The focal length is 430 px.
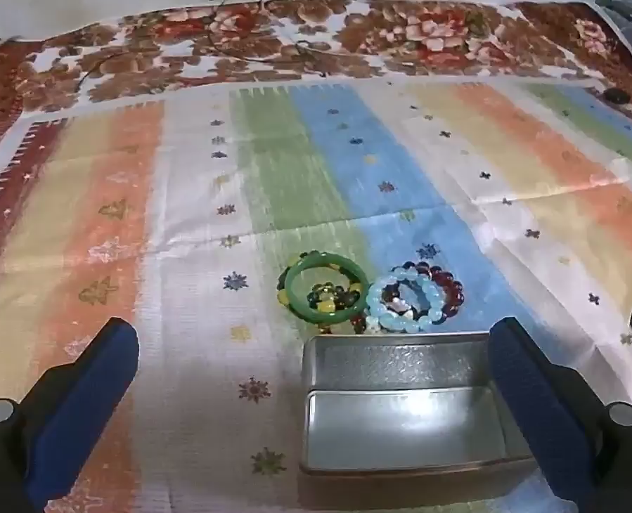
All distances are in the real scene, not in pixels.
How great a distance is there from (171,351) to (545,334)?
31.1 centimetres

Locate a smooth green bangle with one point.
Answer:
(322, 287)

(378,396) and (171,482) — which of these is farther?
(378,396)

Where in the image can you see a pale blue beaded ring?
[406, 306]

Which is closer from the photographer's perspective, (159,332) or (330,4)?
(159,332)

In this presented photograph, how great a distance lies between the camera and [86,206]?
1.537ft

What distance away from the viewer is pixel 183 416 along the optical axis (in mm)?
281

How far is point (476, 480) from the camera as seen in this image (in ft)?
0.687

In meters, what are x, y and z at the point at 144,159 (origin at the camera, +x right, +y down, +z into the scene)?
(-0.237, -0.130, 0.553)

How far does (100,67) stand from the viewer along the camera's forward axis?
0.814 m

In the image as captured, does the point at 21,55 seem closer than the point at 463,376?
No

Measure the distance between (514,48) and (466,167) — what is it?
0.708 m

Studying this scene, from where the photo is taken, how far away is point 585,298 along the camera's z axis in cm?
36.9

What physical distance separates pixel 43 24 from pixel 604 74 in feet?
5.316

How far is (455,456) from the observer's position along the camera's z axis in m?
0.262

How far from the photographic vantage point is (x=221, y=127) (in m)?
0.623

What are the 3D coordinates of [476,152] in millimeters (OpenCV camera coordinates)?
(234, -147, 584)

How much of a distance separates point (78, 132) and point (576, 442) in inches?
29.45

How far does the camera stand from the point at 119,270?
0.391 metres

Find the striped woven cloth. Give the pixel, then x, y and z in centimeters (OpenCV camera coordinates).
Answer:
[178,232], at (-14.5, -2.3, 44.1)
